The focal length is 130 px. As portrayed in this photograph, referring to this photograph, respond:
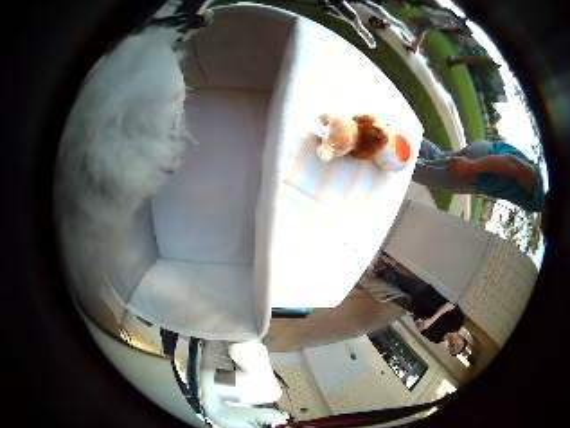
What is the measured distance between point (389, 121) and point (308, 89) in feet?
0.748

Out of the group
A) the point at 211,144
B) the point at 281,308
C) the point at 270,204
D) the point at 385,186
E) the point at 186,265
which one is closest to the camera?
the point at 270,204

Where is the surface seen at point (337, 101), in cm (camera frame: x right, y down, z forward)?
(10.0, -22.0, 19.9)

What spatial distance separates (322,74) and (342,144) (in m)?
0.170

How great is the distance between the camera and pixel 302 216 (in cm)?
26.9

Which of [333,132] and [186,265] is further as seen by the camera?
[186,265]

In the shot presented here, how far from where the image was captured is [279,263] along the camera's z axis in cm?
29.9

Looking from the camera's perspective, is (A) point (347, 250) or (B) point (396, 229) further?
(B) point (396, 229)

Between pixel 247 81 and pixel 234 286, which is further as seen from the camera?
pixel 234 286

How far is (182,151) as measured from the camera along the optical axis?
0.175 metres

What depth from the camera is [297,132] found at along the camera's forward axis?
0.211 metres

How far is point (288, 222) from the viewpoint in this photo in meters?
0.267

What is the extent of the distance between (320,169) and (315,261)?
21.3 cm

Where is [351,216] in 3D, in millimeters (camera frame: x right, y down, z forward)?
(155, 9, 295)

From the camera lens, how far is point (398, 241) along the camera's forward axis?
4.398 feet

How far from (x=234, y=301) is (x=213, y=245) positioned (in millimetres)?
109

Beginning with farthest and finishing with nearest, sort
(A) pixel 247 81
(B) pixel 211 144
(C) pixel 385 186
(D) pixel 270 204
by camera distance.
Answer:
(C) pixel 385 186, (B) pixel 211 144, (A) pixel 247 81, (D) pixel 270 204

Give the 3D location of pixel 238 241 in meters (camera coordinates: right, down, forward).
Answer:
(-0.086, 0.052, 0.246)

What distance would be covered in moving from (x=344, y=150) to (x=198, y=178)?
24.0 cm

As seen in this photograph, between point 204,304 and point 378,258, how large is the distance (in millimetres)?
1962

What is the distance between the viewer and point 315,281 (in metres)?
0.344

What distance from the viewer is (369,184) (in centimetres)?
27.7

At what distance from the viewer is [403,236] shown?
129.3cm
